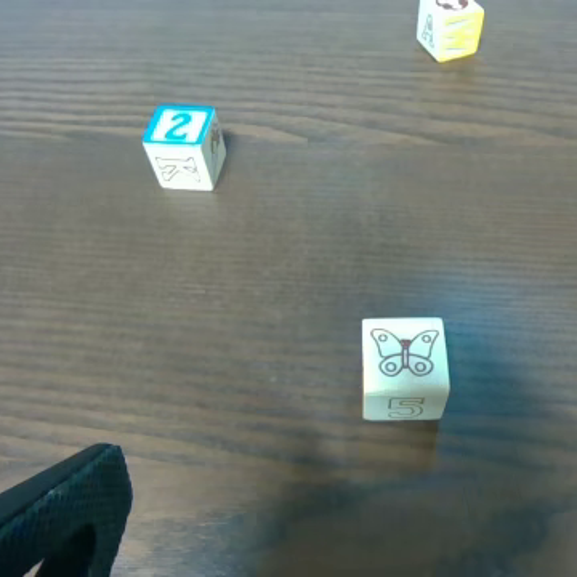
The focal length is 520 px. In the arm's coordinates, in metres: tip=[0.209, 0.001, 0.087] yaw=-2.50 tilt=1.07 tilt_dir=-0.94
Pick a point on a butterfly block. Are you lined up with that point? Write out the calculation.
Butterfly block: pixel (403, 342)
Going straight down, the gripper lands at: (357, 557)
Gap right in the image: about 0.015 m
Gap up in the image: about 0.065 m
Image right, in the arm's axes = (cos(yaw), sin(yaw)) = (cos(-2.50), sin(-2.50)) = (-0.801, -0.598)
Image up, in the arm's axes = (-sin(yaw), cos(yaw)) = (0.598, -0.801)
Move = gap right * image right + gap up * image up = 0.015 * (-0.801, -0.598) + 0.065 * (0.598, -0.801) = (0.027, -0.061) m
Goal = tip + move = (0.209, 0.001) + (0.027, -0.061) = (0.236, -0.060) m
Distance to move = sqrt(0.027^2 + (-0.061)^2) = 0.067 m
Lined up (within 0.02 m)? 0.067 >= 0.02, so no
